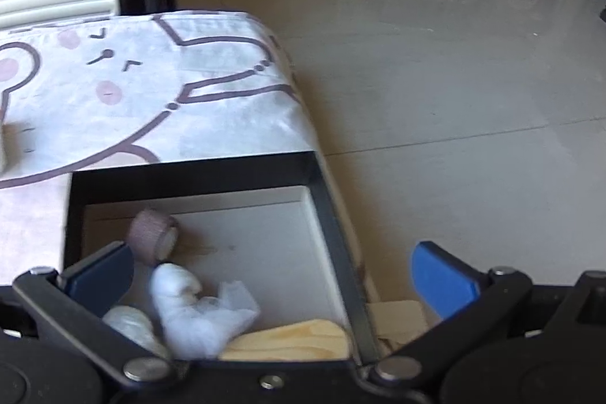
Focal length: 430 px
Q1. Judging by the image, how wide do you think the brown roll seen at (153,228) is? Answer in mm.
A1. Maybe 38 millimetres.

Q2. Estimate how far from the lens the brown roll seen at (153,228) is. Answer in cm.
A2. It's 31.0 centimetres away.

